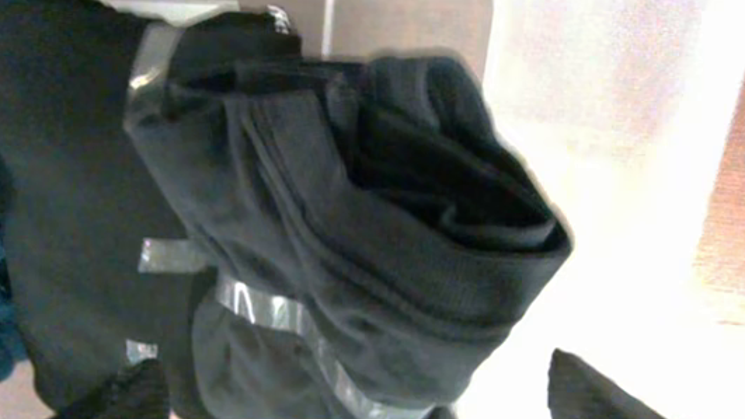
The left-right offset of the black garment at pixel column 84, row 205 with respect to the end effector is 96 mm left.
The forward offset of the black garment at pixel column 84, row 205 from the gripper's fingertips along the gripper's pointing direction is 84 mm.
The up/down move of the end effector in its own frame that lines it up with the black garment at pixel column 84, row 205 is 4 mm up.
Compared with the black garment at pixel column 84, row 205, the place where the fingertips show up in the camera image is lower.
